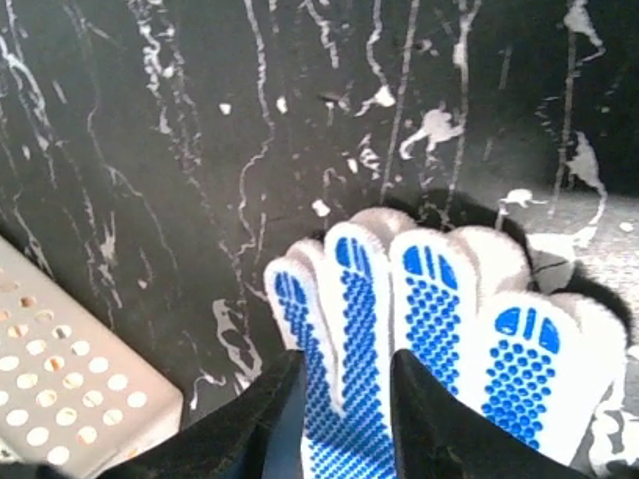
Which is nearest the camera out of the point at [556, 327] and the point at [592, 54]?
=> point at [592, 54]
Under 220 millimeters from the camera, the point at [606, 240]?
=> yes
Straight-line distance, the point at [592, 54] to the point at [458, 172] (millimeters)? Just the number.
=> 48
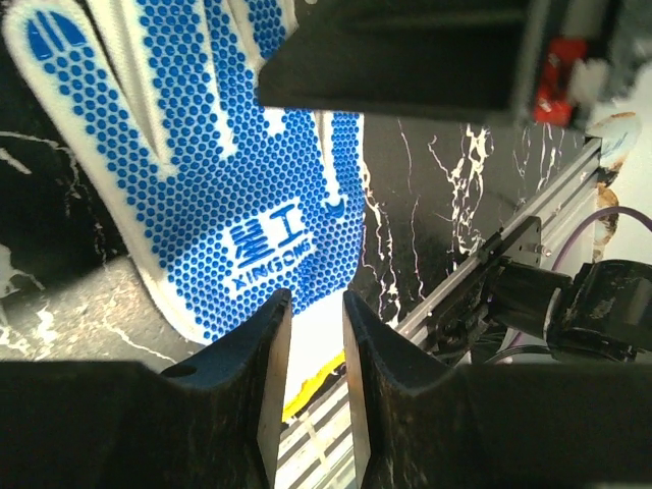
Which is nearest the camera out of the point at [262, 450] and the point at [539, 323]?
=> point at [262, 450]
Under 60 millimeters from the camera, the point at [41, 103]?
=> no
Straight-line distance, the point at [539, 323] to the point at [262, 450] (millimeters)? Just the number.
=> 334
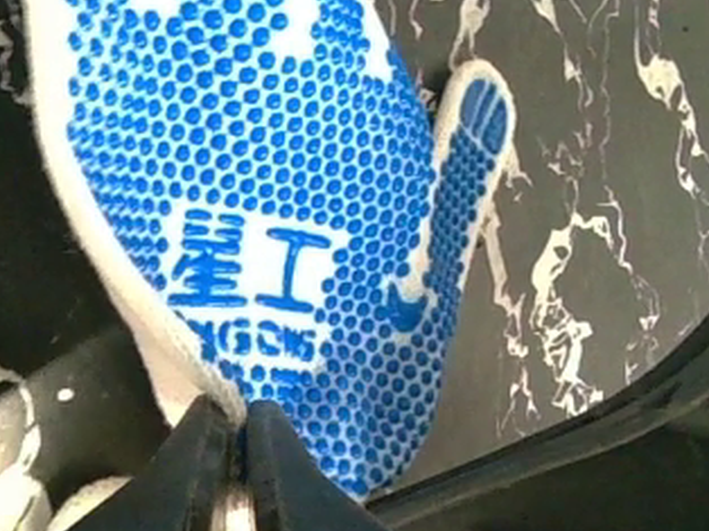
Which is nearest the camera out of the point at [249, 159] and the point at [680, 279]?
=> point at [249, 159]
Under 350 millimeters from the camera, the point at [80, 260]?
=> yes
Straight-line distance, the point at [680, 279] to the point at [44, 188] (millimeters)? Just the number.
=> 251
